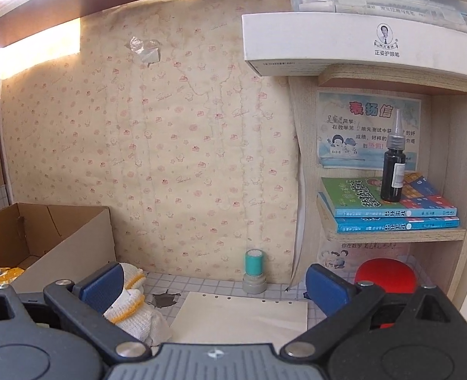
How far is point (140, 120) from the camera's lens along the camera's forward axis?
0.393 metres

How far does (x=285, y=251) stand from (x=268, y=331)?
0.125m

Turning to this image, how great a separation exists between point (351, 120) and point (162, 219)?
1.000 feet

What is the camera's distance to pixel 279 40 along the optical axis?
0.644 feet

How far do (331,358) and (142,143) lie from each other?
398 millimetres

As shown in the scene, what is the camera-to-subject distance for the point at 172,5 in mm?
334

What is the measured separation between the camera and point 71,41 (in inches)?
14.70

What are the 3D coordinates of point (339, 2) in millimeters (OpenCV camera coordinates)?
(86, -147, 182)

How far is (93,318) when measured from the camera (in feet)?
0.211

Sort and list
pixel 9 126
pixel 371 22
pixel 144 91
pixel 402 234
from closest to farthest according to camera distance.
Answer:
pixel 371 22 < pixel 402 234 < pixel 144 91 < pixel 9 126

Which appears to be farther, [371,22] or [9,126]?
[9,126]

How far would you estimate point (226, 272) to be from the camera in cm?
44.8

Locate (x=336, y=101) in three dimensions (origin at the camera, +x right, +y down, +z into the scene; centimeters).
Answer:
(12.6, -10.7, 32.5)

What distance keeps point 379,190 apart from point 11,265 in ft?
2.099

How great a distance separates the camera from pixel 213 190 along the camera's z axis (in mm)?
404

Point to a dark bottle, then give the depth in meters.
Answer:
[395,167], 0.252 meters

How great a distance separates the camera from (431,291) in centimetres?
7.5

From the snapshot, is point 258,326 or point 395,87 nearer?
point 395,87
